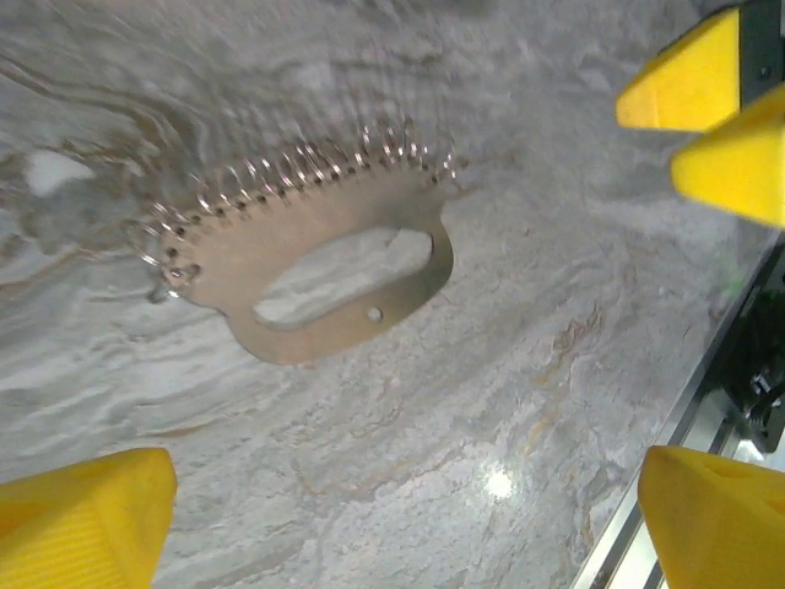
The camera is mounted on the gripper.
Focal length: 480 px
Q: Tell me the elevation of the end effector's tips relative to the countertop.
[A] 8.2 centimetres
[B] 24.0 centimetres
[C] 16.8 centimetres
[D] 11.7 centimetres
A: D
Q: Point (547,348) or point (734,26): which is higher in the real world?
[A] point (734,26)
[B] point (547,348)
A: A
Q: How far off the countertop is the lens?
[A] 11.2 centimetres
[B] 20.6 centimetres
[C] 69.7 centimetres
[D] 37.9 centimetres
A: B
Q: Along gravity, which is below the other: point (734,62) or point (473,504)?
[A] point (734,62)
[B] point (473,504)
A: B
